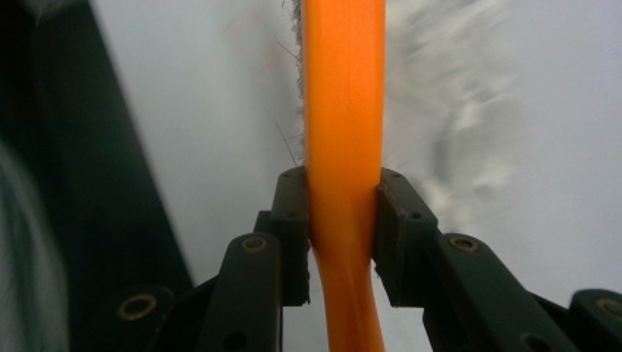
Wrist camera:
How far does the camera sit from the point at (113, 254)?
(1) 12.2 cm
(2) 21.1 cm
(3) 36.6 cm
2

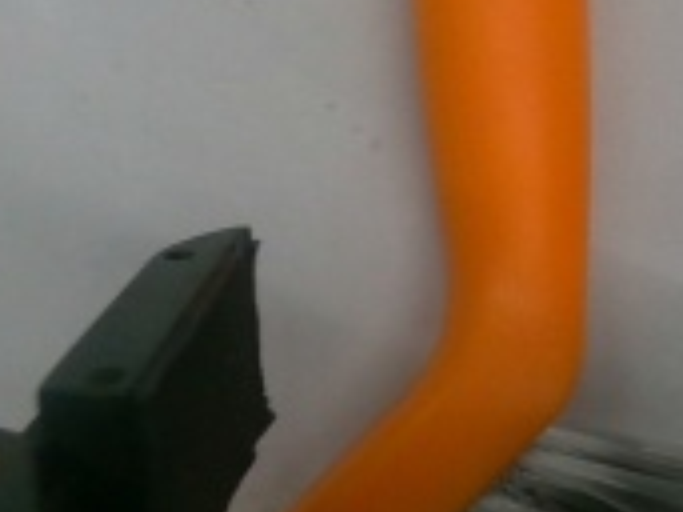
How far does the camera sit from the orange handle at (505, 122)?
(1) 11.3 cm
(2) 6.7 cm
1

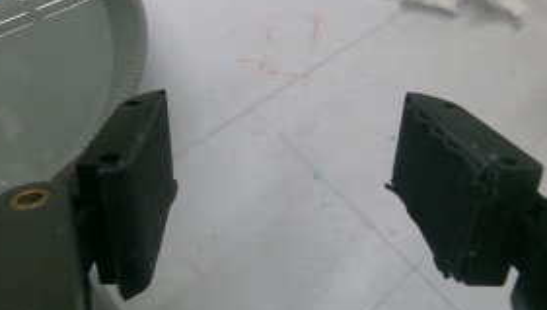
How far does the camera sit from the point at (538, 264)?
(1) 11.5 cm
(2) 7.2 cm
2

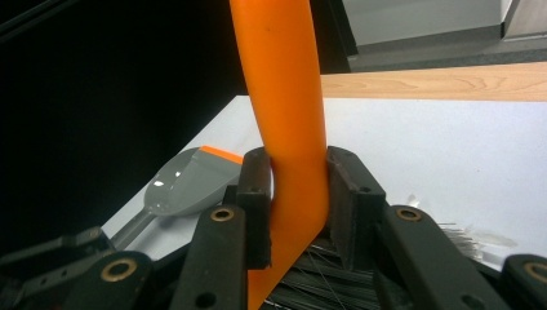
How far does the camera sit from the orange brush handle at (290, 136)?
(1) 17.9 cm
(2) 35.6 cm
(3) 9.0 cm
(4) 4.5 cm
3

